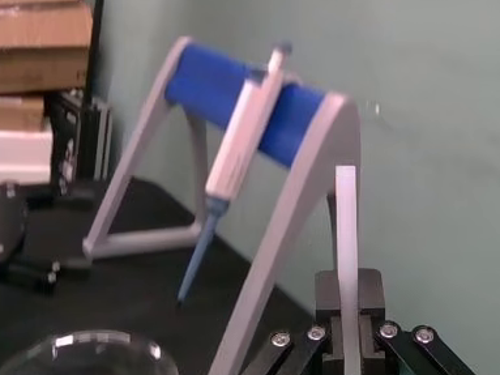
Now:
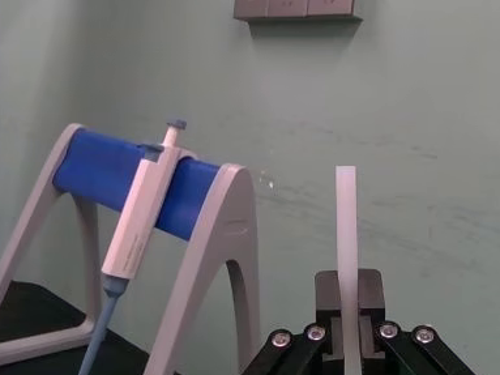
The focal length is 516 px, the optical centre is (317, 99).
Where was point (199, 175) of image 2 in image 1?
[302, 103]
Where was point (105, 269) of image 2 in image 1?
[208, 188]
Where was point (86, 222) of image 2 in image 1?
[196, 133]
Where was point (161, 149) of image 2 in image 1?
[265, 73]
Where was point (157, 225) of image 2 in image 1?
[260, 148]
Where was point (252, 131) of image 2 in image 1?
[361, 51]
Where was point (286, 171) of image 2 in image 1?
[394, 96]
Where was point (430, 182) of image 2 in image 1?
out of view
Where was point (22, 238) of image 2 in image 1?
[138, 145]
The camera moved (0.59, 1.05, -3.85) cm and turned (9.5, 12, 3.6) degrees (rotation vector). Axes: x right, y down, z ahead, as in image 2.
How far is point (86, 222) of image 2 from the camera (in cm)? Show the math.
Same point in image 1: (196, 133)
Lens distortion: small
With the camera's turn undone = (196, 133) rotated by (-9.5, -12, -3.6) degrees = (74, 239)
Disparity in y = 239 − 222 = 17 px
Pixels from centre = 239 − 99 = 140 px
Depth = (focal length × move down − pixels from centre × move ahead) / disparity = (516 × 1.05 − 140 × (-3.85)) / 17 = (541.8 − (-539)) / 17 = 1080.8 / 17 = 63.6 cm
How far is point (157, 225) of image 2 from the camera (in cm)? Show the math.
Same point in image 1: (260, 148)
Lens distortion: small
With the camera's turn undone = (260, 148) rotated by (-9.5, -12, -3.6) degrees = (149, 249)
Disparity in y = 249 − 225 = 24 px
Pixels from centre = 249 − 99 = 150 px
Depth = (focal length × move down − pixels from centre × move ahead) / disparity = (516 × 1.05 − 150 × (-3.85)) / 24 = (541.8 − (-577.5)) / 24 = 1119.3 / 24 = 46.6 cm
